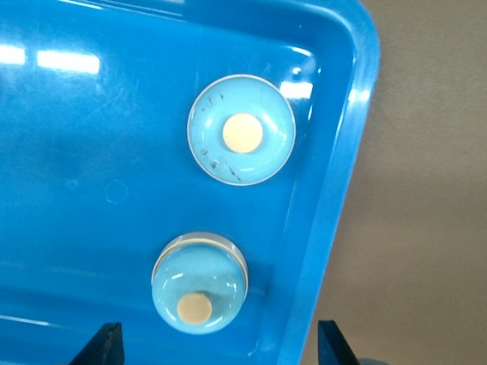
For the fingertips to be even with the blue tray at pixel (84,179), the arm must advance 0.059 metres.
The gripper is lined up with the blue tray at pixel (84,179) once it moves 0.090 metres left and 0.071 metres up.
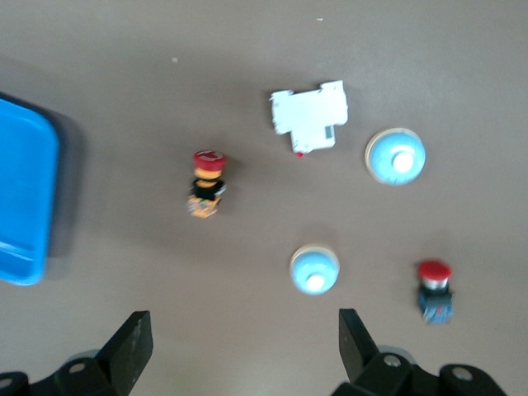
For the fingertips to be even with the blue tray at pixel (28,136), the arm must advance 0.264 metres.
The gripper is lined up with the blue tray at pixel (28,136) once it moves 0.295 metres left and 0.112 metres up.
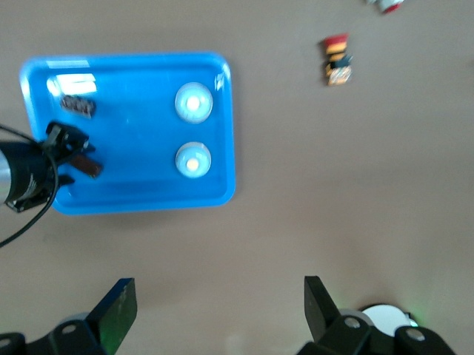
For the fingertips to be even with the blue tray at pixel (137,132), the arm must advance 0.360 metres.
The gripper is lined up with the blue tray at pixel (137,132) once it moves 0.166 metres left and 0.101 metres up.
